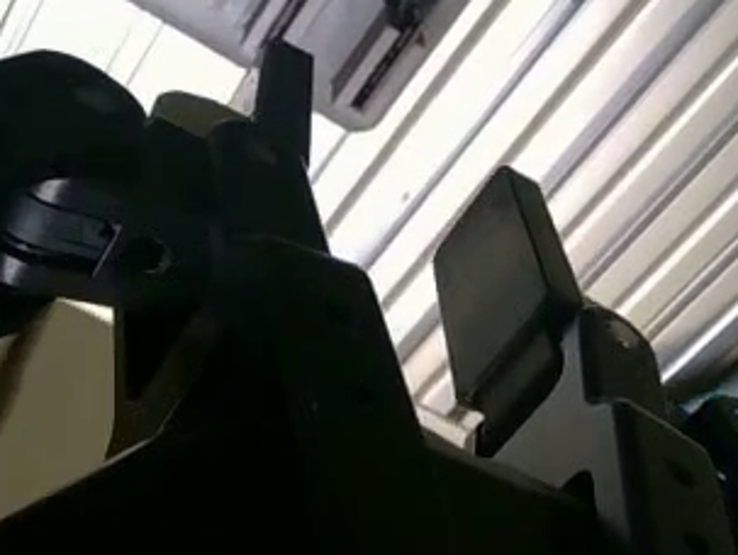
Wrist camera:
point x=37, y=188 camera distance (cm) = 9
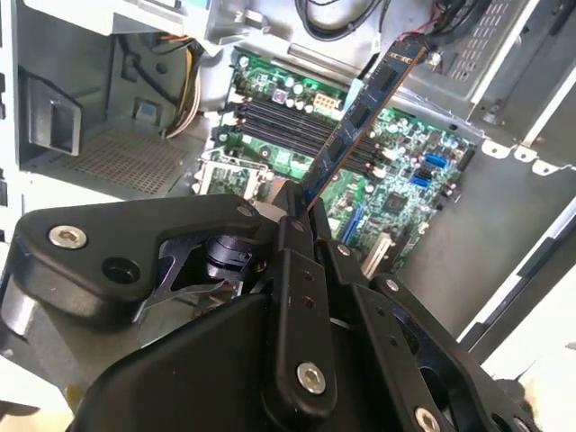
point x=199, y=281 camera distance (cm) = 10
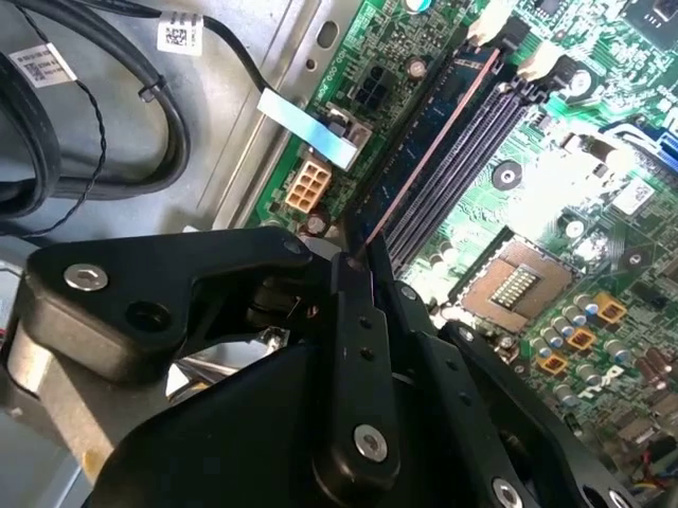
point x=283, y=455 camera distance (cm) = 6
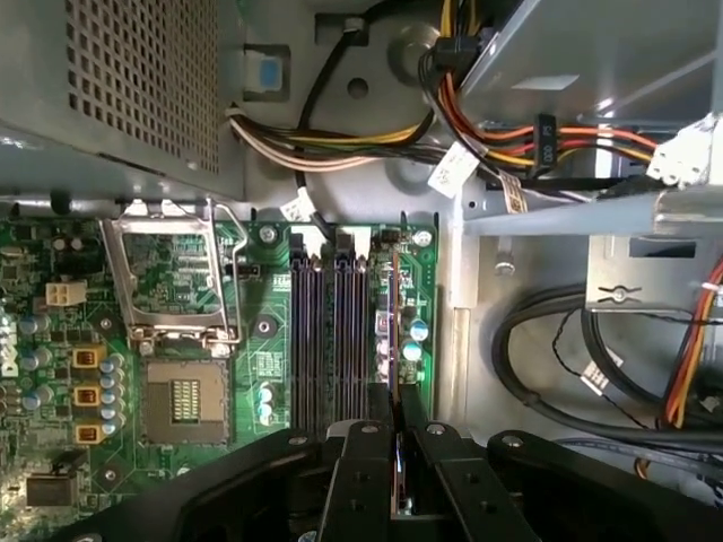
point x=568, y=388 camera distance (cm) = 23
